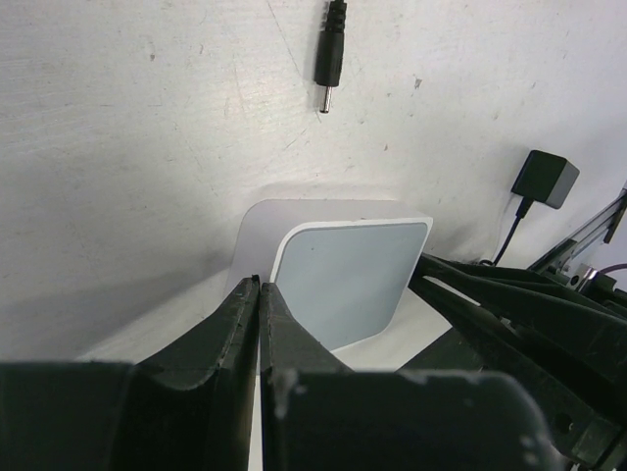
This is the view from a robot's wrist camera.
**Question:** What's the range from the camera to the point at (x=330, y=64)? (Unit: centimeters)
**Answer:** 14.7 centimeters

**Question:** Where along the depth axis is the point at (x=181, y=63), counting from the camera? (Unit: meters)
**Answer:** 0.115 meters

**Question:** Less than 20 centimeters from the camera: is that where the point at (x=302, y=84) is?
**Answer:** yep

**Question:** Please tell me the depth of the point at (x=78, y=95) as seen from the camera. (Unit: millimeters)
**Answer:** 100 millimeters

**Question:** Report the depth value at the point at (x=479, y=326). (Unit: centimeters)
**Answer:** 22.0 centimeters

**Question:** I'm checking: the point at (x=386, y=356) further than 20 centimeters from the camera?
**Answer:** yep

